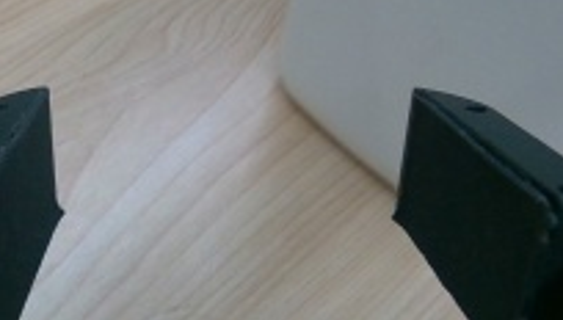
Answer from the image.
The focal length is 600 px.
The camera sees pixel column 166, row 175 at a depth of 20.3cm.
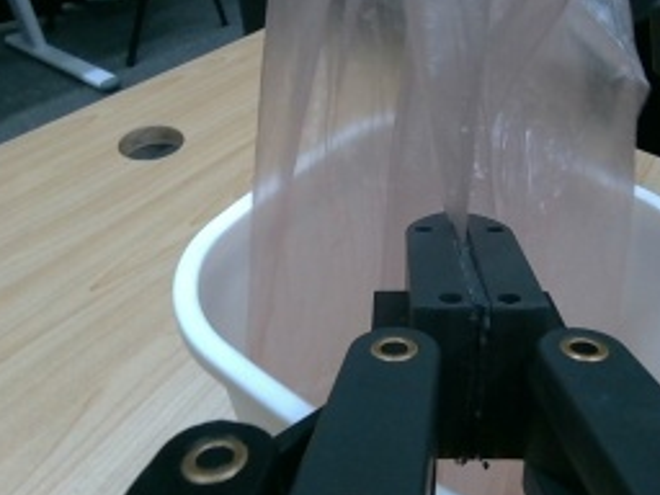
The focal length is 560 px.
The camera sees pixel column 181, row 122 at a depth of 49.2cm.
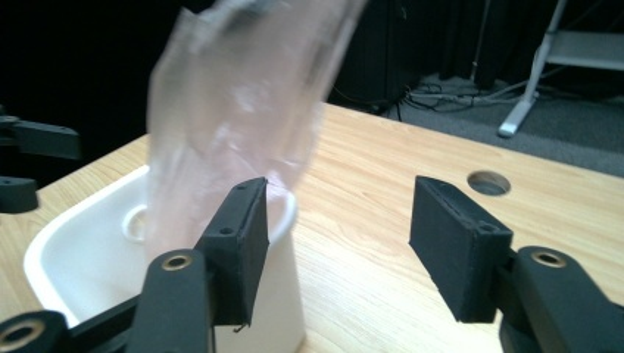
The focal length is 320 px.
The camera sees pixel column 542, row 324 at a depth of 5.2cm.
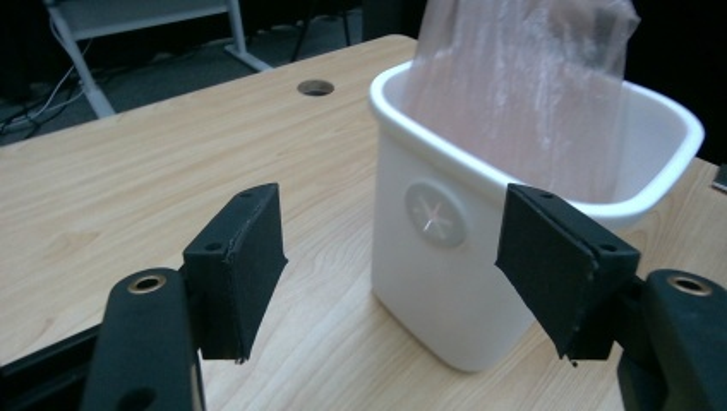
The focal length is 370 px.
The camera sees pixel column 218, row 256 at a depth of 7.0cm.
